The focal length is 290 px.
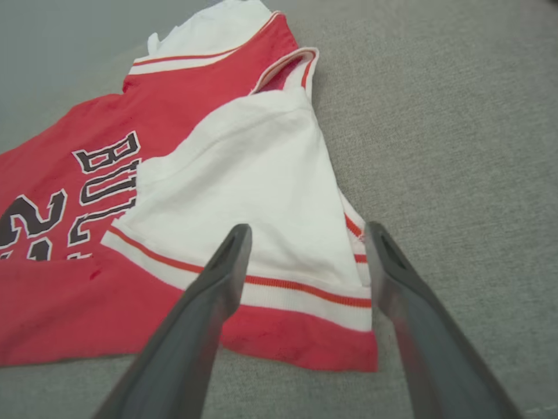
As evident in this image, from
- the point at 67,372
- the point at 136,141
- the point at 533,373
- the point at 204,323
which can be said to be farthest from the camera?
the point at 136,141

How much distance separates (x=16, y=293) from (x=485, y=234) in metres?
0.295

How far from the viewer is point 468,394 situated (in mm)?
52

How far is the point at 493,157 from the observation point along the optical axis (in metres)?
0.133

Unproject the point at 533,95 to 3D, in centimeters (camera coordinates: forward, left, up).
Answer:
(13.8, -13.3, 6.0)

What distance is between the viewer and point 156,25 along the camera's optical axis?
2.323 feet

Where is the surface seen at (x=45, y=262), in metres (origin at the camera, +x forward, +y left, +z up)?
(0.208, 0.166, -0.038)

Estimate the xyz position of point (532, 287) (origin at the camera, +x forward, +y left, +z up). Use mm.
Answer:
(108, -103, -32)

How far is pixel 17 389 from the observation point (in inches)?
7.49

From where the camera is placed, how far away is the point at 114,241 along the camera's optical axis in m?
0.178

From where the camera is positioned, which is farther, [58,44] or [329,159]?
[58,44]

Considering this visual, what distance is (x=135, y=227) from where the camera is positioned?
17.7 centimetres

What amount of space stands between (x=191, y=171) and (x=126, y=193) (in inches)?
2.80

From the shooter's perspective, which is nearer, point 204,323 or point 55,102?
point 204,323

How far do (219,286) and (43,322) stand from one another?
0.174 metres

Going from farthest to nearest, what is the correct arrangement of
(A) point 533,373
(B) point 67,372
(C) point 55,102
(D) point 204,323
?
(C) point 55,102 > (B) point 67,372 > (A) point 533,373 > (D) point 204,323

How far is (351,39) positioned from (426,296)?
205 millimetres

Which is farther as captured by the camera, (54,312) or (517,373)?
(54,312)

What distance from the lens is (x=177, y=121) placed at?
22.6cm

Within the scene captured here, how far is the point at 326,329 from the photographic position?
0.121 m

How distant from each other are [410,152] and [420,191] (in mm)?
24

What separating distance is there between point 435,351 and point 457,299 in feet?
0.233

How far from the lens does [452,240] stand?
125 mm
